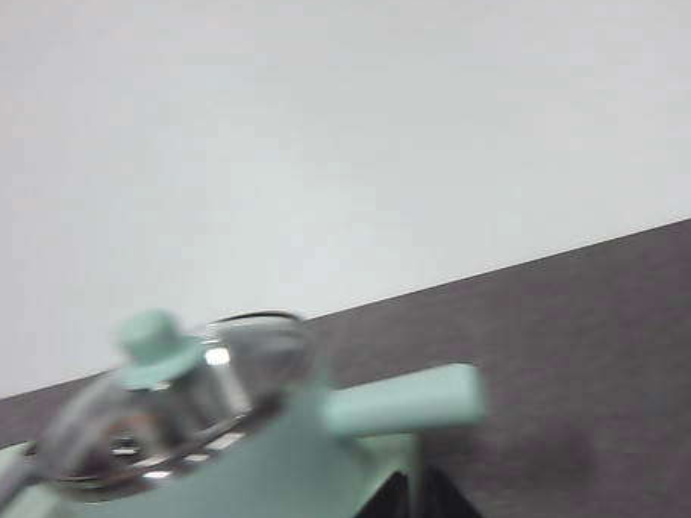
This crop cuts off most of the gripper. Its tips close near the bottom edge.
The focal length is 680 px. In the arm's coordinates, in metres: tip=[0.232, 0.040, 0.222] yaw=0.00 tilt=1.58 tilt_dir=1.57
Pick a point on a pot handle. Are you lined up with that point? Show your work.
Pot handle: pixel (400, 403)
Spot straight below the gripper: below the picture
Error right in the picture: about -0.038 m
Error up in the picture: about 0.205 m
Picture right, in the arm's axes = (cos(yaw), sin(yaw)) = (cos(0.00), sin(0.00)) = (1.000, 0.000)
Picture up, in the arm's axes = (-sin(yaw), cos(yaw)) = (0.000, 1.000)
Move = error right * picture right + error up * picture up = -0.038 * (1.000, 0.000) + 0.205 * (0.000, 1.000) = (-0.038, 0.205) m
New position = tip + move = (0.232, 0.040) + (-0.038, 0.205) = (0.194, 0.245) m
Length of the move = sqrt((-0.038)^2 + 0.205^2) = 0.208 m
Lined up (within 0.02 m)? 0.208 >= 0.02, so no
